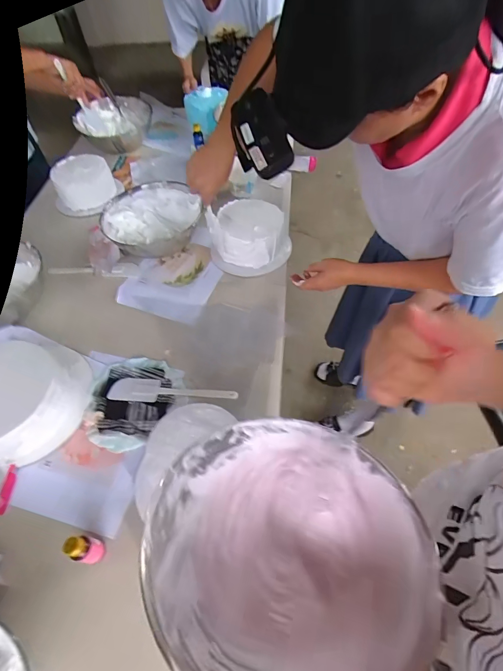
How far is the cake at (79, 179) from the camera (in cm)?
105.6
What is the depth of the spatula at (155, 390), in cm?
68.9
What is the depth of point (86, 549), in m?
0.502
